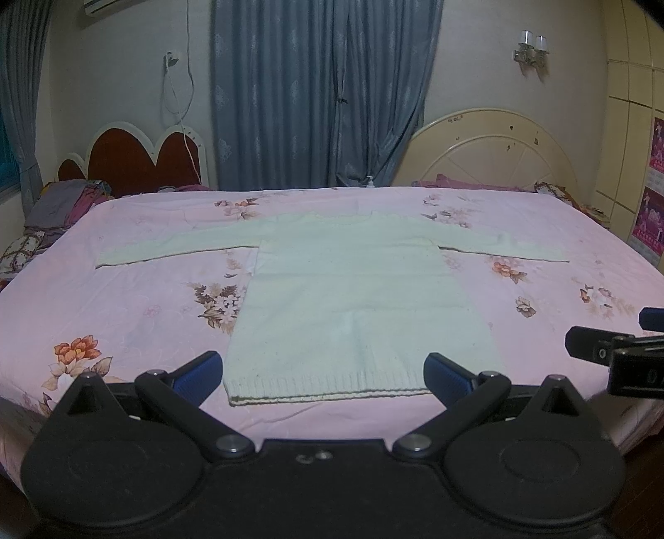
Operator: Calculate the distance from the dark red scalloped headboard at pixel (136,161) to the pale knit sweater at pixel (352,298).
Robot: Around 210.4 centimeters, point to point.
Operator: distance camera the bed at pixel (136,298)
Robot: Roughly 46.7 centimeters from the viewpoint.
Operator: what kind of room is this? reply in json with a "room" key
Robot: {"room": "bedroom"}
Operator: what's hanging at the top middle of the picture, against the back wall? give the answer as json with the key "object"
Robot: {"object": "blue-grey curtains"}
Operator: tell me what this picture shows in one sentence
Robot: a pale knit sweater is spread out flat with its sleeves stretched wide on a pink floral bedspread, with black gripper parts in the foreground.
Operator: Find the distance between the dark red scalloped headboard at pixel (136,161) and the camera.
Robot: The depth is 178.6 centimeters.
